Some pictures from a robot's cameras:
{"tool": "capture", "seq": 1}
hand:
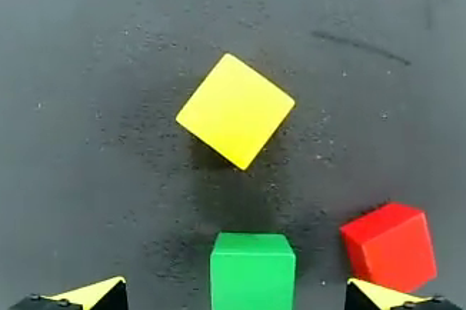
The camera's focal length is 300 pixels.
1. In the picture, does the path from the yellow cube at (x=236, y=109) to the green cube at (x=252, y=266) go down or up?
Down.
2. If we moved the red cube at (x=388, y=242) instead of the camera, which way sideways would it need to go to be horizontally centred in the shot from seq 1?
Left.
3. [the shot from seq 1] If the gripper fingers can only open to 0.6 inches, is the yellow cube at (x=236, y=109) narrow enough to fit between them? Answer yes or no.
No.
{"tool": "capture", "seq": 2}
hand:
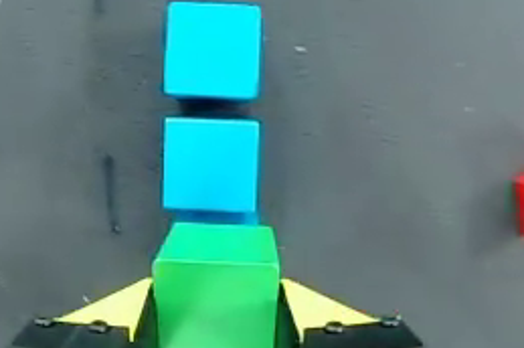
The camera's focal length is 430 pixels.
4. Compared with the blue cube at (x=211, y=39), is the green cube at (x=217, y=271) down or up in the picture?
Down.
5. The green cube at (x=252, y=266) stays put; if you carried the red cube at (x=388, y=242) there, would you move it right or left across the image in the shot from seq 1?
Left.
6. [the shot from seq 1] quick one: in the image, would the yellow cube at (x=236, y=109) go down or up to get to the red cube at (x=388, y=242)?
Down.
